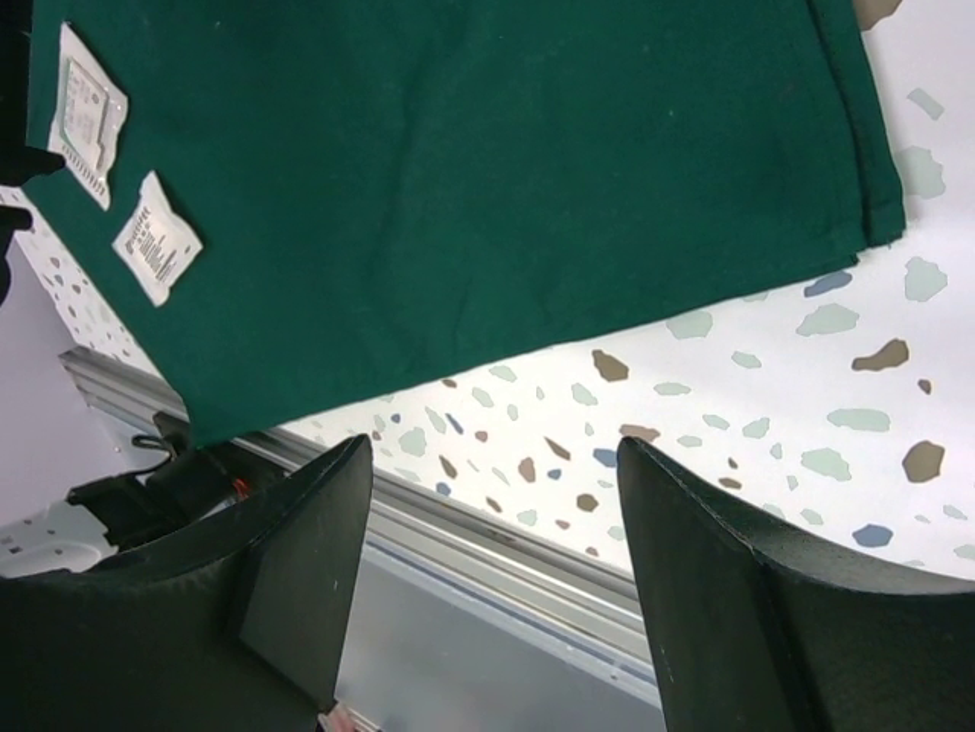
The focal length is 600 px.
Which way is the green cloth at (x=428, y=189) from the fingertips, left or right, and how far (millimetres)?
32 mm to the left

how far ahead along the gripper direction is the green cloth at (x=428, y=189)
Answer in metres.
Around 0.163 m

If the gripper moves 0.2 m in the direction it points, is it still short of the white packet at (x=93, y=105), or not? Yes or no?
Yes

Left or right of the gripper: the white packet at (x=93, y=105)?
Left

